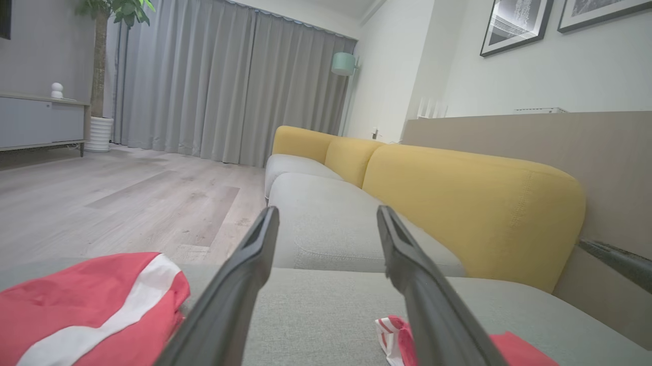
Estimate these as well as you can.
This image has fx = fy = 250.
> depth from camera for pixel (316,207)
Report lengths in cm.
89.1 cm.
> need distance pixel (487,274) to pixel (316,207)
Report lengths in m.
0.576 m.
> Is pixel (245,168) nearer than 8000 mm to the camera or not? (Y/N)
Y.
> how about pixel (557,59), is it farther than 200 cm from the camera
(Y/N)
N.
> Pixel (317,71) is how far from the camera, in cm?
349.6 cm.
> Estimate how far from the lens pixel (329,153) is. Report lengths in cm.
270.0 cm.
